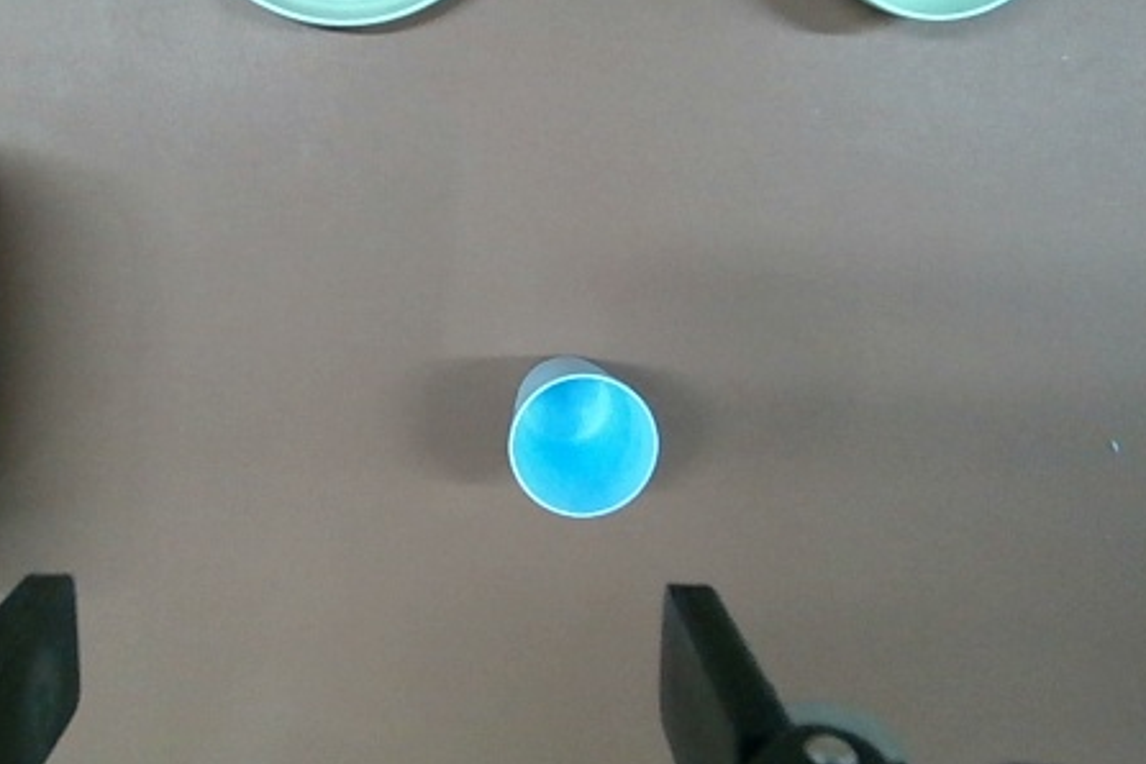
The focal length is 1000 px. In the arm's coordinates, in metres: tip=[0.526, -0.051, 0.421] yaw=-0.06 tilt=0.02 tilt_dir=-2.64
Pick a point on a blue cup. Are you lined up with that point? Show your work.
Blue cup: at (583, 431)
Going straight down, the gripper lands at: (431, 294)
Offset right in the picture ~ 0.088 m
Offset up in the picture ~ -0.081 m
Picture right, in the arm's axes = (cos(yaw), sin(yaw)) = (cos(-0.06), sin(-0.06)) = (0.998, -0.060)
Picture up, in the arm's axes = (-sin(yaw), cos(yaw)) = (0.060, 0.998)
Move = offset right * picture right + offset up * picture up = 0.088 * (0.998, -0.060) + (-0.081) * (0.060, 0.998) = (0.083, -0.086) m
Target = tip + move = (0.526, -0.051) + (0.083, -0.086) = (0.609, -0.137) m
Distance to move = sqrt(0.083**2 + (-0.086)**2) = 0.120 m
Lined up (within 0.02 m)? 0.120 >= 0.02, so no
